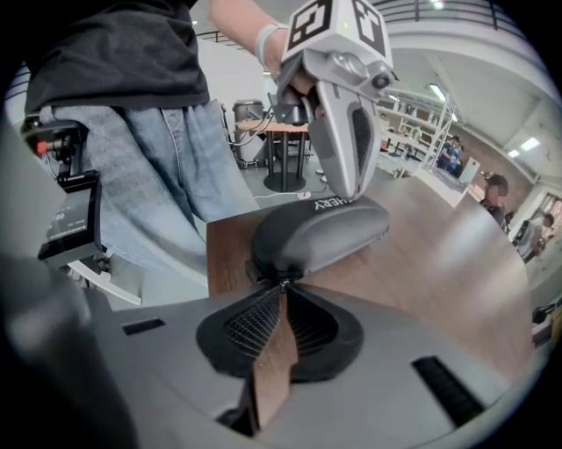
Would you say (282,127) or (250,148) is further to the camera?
(250,148)

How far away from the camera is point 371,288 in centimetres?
12.4

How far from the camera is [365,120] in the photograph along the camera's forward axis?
0.104m

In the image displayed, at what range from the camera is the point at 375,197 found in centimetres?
23.9

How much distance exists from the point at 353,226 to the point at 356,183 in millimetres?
40

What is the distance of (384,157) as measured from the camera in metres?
2.224

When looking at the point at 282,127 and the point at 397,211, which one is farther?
the point at 282,127

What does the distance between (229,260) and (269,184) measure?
1.609 metres

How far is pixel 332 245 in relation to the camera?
4.25 inches

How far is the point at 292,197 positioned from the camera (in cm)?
150.4

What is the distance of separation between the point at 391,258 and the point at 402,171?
331.3 cm

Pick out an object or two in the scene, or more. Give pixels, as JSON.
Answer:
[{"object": "glasses case", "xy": [320, 234]}]

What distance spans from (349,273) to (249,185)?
5.655 feet

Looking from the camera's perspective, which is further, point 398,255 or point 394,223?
point 394,223

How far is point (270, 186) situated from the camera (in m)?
1.636

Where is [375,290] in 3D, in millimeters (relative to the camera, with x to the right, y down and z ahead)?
(104, 81, 122)

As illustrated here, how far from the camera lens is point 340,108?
0.088 metres

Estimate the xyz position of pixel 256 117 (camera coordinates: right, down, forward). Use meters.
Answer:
(-0.383, -1.479, 1.624)
